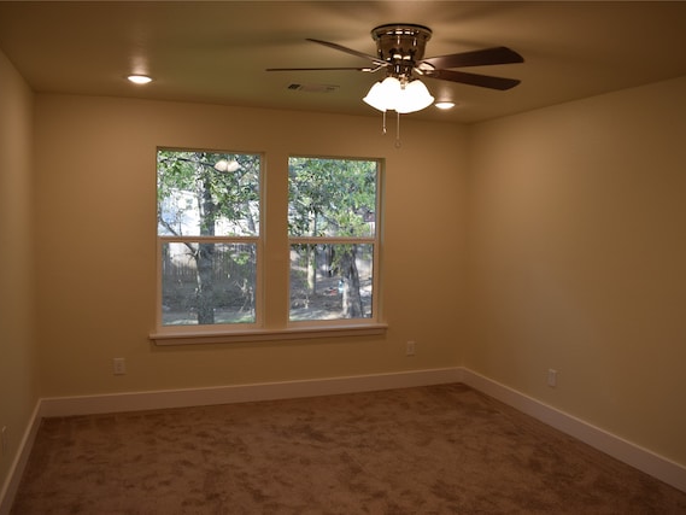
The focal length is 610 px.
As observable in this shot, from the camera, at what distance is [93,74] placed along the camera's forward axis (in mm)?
3600

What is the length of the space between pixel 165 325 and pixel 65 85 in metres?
1.82

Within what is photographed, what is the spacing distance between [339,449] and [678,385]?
2.01m

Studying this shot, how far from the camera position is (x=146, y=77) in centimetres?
366

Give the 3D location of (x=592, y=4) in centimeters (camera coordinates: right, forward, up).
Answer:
(93, 228, 95)

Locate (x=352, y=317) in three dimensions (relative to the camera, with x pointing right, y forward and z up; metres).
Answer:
(0.08, 5.18, -0.51)

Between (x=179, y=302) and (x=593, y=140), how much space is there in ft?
10.4

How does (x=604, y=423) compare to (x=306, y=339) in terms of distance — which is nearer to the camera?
(x=604, y=423)

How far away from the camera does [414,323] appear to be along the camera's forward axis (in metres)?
5.26

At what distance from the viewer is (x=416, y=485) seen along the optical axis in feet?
11.0

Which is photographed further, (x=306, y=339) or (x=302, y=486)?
(x=306, y=339)

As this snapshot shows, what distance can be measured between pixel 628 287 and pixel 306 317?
2.46 metres

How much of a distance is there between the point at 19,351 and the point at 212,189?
1.81 m

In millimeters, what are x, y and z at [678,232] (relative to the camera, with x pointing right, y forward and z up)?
(1862, 3376, 141)

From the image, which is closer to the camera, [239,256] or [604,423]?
[604,423]

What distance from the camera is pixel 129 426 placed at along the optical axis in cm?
418

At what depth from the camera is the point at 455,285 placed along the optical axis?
536 cm

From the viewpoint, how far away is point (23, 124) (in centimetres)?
372

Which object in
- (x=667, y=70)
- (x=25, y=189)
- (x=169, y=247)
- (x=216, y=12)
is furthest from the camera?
(x=169, y=247)

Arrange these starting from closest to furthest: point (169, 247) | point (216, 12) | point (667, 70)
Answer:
point (216, 12) → point (667, 70) → point (169, 247)

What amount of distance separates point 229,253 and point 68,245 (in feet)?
3.78

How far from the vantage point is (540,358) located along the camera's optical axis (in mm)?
4465

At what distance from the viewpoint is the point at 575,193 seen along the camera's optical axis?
4.10m
